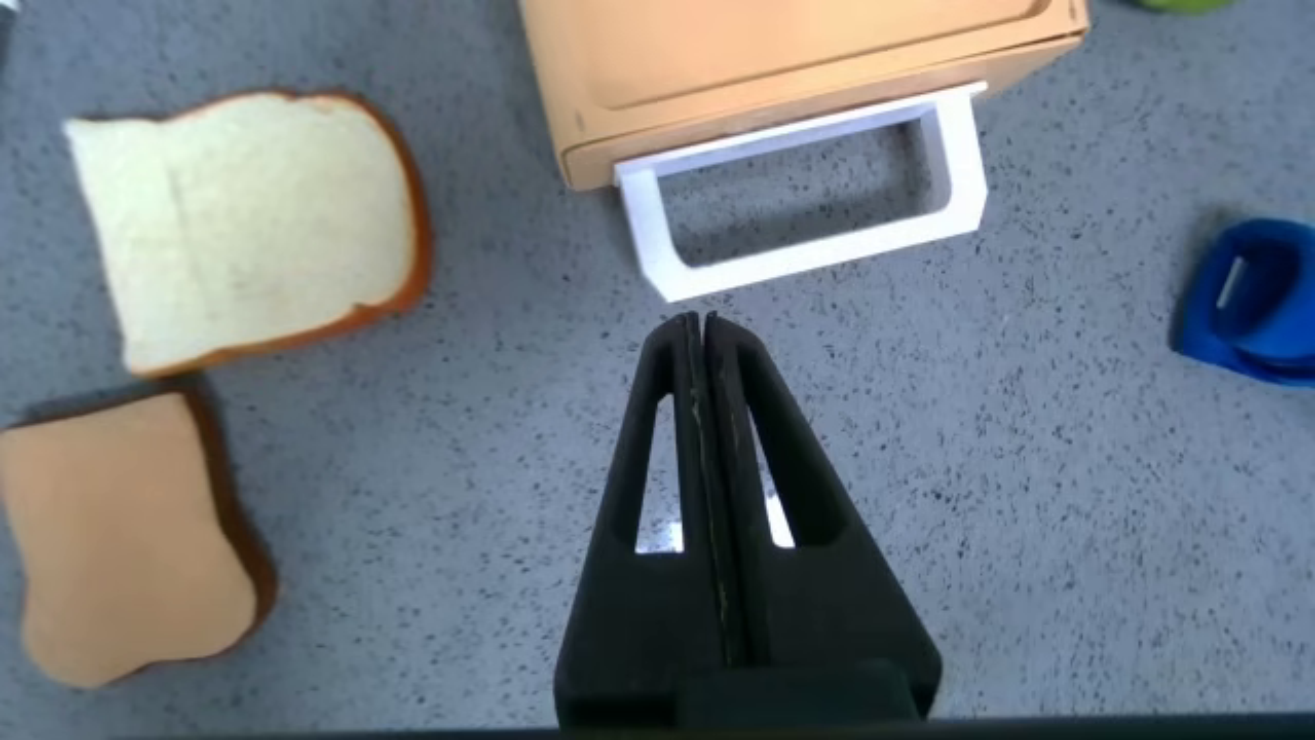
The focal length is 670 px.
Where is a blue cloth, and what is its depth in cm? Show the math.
Pixel: (1254, 305)
Edge pixels: (1243, 223), (1243, 373)
Apparent size = 373 - 223 = 150 px
Actual size ≈ 7.0 cm
Depth = focal length · actual size / apparent size = 670 · 7.0 / 150 = 31.3 cm
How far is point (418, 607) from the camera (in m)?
0.309
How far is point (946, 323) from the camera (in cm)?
31.6
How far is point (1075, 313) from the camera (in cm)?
32.0
